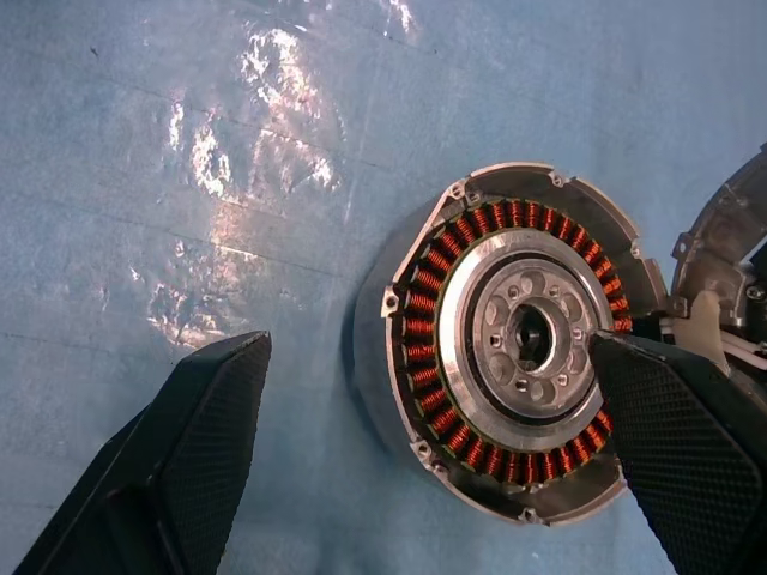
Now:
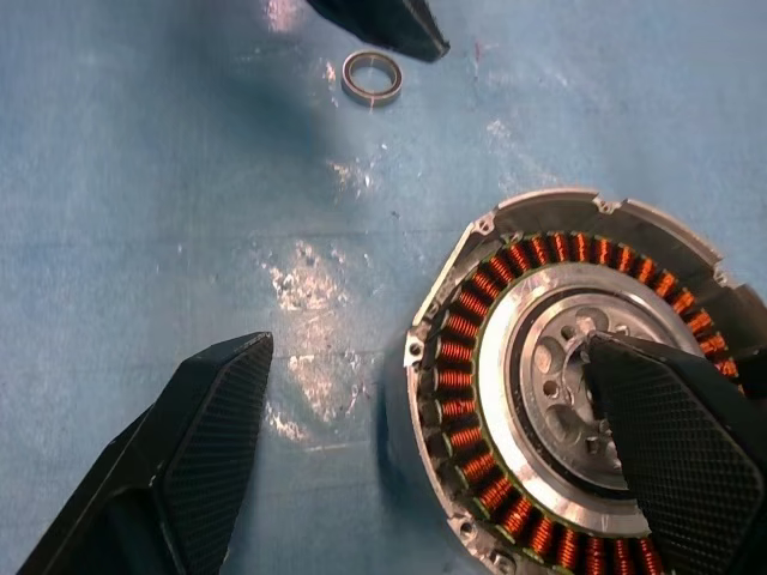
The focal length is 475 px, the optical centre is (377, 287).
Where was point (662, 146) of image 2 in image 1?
[457, 121]
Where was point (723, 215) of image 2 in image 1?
hidden
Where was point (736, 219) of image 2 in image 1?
hidden
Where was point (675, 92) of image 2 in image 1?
[498, 76]
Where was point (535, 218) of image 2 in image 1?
moved
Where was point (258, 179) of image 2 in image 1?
out of view
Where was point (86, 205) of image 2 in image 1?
out of view
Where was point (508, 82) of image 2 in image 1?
out of view
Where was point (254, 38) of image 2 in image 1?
out of view
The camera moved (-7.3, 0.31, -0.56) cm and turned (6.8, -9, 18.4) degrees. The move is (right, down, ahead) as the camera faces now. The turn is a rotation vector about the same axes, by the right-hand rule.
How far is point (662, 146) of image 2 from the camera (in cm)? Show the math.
Match in image 1: (457, 121)
Lens distortion: small
Corrected for the turn = (457, 121) rotated by (-6.8, 9, -18.4) degrees = (482, 149)
Disparity in x = 482 - 662 = -180 px
Pixels from centre = 482 - 377 = 105 px
Depth = (focal length × move right - pixels from centre × move ahead) / disparity = (475 × (-7.3) - 105 × (-0.56)) / (-180) = (-3467.5 - (-58.8)) / (-180) = -3408.7 / (-180) = 18.9 cm
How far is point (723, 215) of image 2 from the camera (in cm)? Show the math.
Match in image 1: hidden, so can't triangulate
Depth ≈ 18.2 cm
